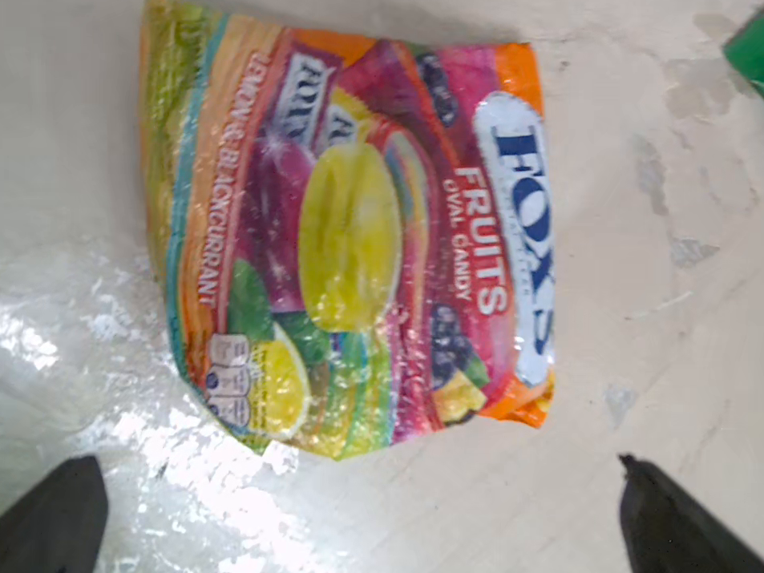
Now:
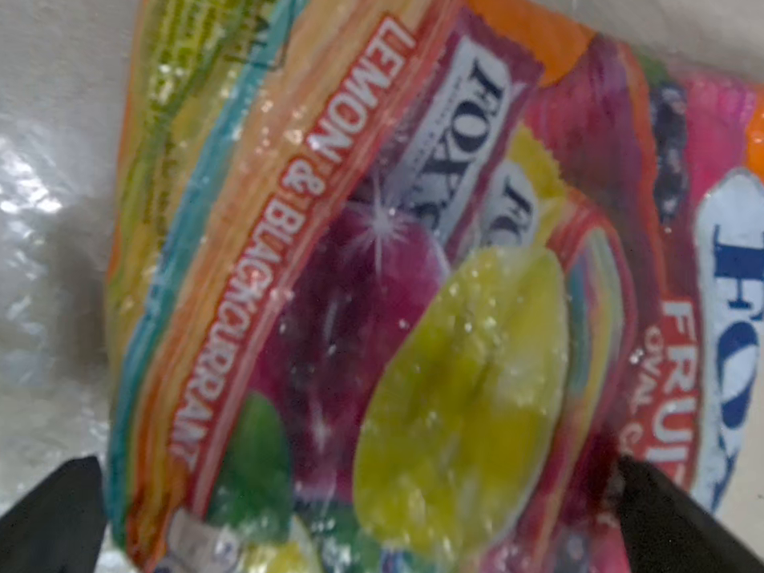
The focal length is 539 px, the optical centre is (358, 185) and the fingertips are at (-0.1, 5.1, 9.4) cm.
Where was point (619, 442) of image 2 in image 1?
[452, 245]
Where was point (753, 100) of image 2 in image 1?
[493, 53]
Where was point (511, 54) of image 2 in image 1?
[323, 56]
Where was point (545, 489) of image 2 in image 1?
[409, 276]
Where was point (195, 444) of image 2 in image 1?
[212, 291]
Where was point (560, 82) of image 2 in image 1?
[356, 63]
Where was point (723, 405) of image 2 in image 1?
[524, 226]
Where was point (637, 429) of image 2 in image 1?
[462, 237]
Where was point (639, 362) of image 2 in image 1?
[445, 198]
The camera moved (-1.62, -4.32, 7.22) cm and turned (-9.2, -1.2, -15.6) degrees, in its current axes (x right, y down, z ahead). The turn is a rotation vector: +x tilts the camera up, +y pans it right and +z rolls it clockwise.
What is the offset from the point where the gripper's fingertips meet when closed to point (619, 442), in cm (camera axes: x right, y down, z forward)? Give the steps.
In image 1: (452, 245)
Lens distortion: small
Without the rotation = (452, 245) rotated by (9.2, 1.2, 15.6) degrees = (455, 184)
Disparity in y = 184 − 442 = -258 px
Pixels from centre = 184 − 185 = -1 px
Depth = (focal length × move down − pixels from centre × move ahead) ÷ disparity = (539 × (-4.32) − (-1) × 7.22) ÷ (-258) = (-2328.48 − (-7.22)) ÷ (-258) = -2321.26 ÷ (-258) = 9.0 cm
Right of the camera ≈ 4.4 cm
Down from the camera ≈ 4.0 cm
From the fingertips = (right, down, depth) − fingertips = (4.4, 4.0, 9.0) − (-0.1, 5.1, 9.4) = (4.5, -1.1, -0.4) cm
Would closing now pinch that exact spot? maybe
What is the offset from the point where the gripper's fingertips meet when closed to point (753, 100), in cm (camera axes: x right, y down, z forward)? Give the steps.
In image 1: (493, 53)
Lens distortion: small
Without the rotation = (493, 53) rotated by (9.2, 1.2, 15.6) degrees = (556, 3)
Disparity in x = 556 − 753 = -197 px
Pixels from centre = 556 − 358 = 198 px
Depth = (focal length × move right − pixels from centre × move ahead) ÷ disparity = (539 × (-1.62) − 198 × 7.22) ÷ (-197) = (-873.18 − 1429.56) ÷ (-197) = -2302.74 ÷ (-197) = 11.7 cm
Right of the camera = (x − centre x) × depth ÷ focal length = (753 − 358) × 11.7 ÷ 539 = 8.6 cm
Down from the camera = (y − centre y) × depth ÷ focal length = (100 − 185) × 11.7 ÷ 539 = -1.8 cm
From the fingertips = (right, down, depth) − fingertips = (8.6, -1.8, 11.7) − (-0.1, 5.1, 9.4) = (8.7, -6.9, 2.3) cm
Would closing now pinch that exact spot? no
